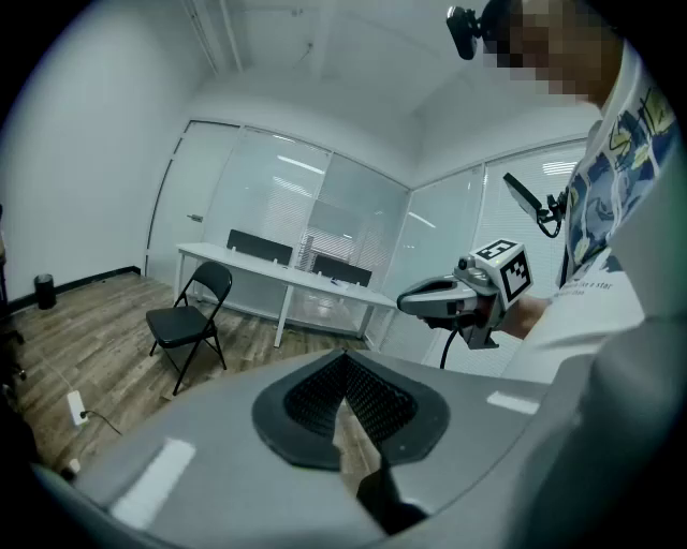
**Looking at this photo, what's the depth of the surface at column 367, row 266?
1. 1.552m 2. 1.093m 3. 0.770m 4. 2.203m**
4

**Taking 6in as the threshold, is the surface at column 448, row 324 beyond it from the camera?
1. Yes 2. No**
1

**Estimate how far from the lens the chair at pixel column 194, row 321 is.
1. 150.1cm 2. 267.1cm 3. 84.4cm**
3

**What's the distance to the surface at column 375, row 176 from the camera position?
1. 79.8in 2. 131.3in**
1

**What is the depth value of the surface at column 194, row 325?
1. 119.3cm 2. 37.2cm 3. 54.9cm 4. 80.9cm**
4

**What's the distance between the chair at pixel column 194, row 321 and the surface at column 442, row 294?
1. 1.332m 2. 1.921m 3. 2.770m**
1

